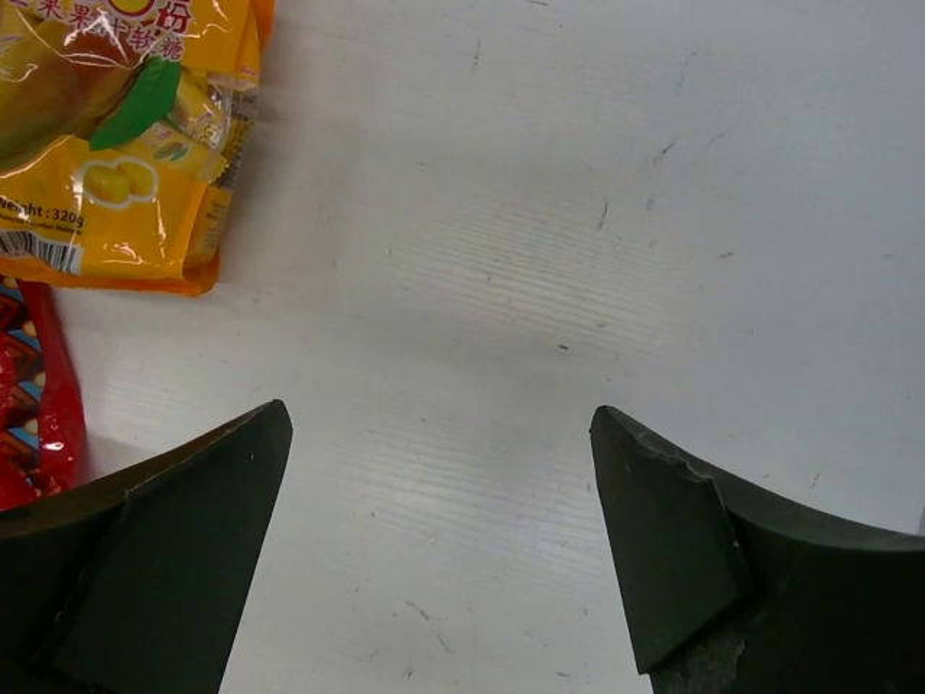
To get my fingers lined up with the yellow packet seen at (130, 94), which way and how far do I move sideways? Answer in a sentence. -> The horizontal offset in the image from the tool tip to the yellow packet seen at (130, 94) is 139 millimetres to the left.
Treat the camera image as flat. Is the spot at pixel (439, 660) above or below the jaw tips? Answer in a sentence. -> In the camera image, the spot at pixel (439, 660) is below the jaw tips.
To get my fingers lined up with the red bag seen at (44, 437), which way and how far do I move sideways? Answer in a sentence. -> The horizontal offset in the image from the tool tip to the red bag is 216 millimetres to the left.
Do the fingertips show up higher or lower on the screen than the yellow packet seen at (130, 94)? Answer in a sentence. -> The fingertips are lower in the photo.
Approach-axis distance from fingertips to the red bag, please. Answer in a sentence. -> Along the gripper's pointing direction, the red bag lies ahead of the fingertips by 71 millimetres.
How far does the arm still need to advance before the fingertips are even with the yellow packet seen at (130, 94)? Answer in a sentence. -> Along where the gripper points, the separation between its tips and the yellow packet seen at (130, 94) is 158 millimetres.
